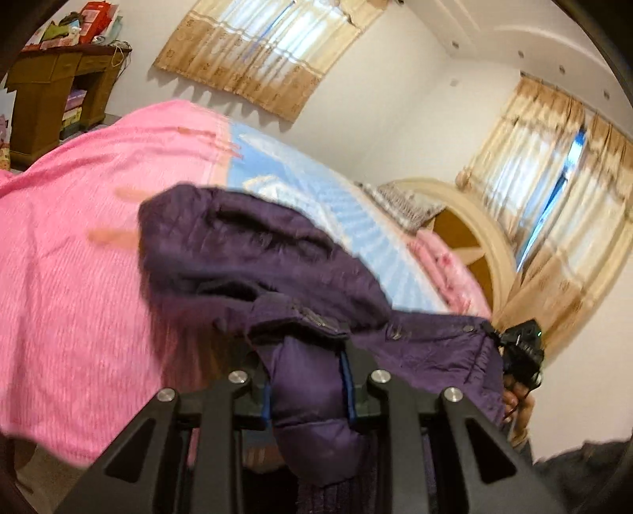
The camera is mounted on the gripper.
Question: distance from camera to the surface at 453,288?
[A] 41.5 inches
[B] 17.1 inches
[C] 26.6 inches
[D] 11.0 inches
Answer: [A]

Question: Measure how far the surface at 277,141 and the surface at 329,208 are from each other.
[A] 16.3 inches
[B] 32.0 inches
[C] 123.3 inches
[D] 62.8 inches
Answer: [B]

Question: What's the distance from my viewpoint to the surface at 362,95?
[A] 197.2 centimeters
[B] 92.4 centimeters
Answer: [A]

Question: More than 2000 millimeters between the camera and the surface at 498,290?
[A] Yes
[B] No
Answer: [B]

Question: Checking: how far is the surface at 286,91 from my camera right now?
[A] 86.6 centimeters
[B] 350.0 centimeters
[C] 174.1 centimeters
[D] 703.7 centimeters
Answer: [C]

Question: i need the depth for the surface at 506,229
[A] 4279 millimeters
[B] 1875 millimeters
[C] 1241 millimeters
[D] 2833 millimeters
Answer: [C]

